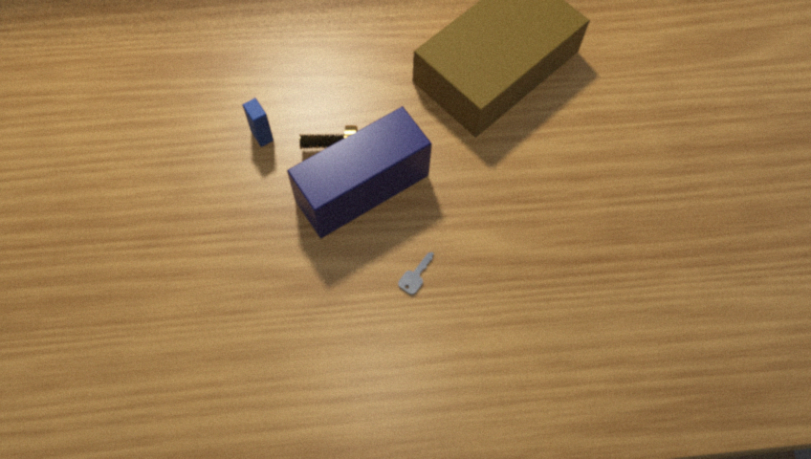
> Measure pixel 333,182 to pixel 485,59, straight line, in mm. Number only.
204
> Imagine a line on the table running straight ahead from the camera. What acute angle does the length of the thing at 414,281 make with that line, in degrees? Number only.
33
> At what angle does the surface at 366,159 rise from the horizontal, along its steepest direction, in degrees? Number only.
0
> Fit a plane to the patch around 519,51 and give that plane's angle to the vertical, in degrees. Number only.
90
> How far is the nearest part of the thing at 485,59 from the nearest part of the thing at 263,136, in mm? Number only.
159
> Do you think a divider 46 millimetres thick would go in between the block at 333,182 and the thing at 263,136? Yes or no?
yes
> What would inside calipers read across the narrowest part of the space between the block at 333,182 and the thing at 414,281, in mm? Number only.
68
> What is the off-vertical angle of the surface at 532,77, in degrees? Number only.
0
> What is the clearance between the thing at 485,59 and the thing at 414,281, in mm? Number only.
135
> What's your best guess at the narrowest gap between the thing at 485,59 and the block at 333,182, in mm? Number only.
57
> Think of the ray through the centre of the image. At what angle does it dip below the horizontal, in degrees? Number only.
66
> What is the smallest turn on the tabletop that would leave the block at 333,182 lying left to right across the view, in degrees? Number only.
34
